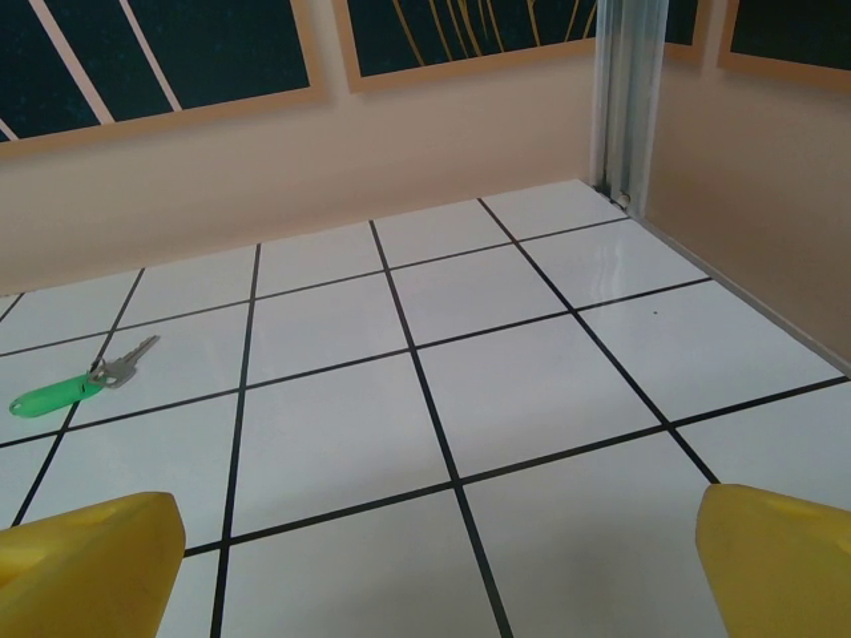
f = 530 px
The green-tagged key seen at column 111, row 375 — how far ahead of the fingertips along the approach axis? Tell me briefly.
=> 20.6 cm forward.
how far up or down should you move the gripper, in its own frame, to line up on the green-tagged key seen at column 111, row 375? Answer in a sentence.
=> It's 10.0 cm down.
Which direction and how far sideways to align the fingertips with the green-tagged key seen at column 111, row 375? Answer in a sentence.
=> That's 19.7 cm left.
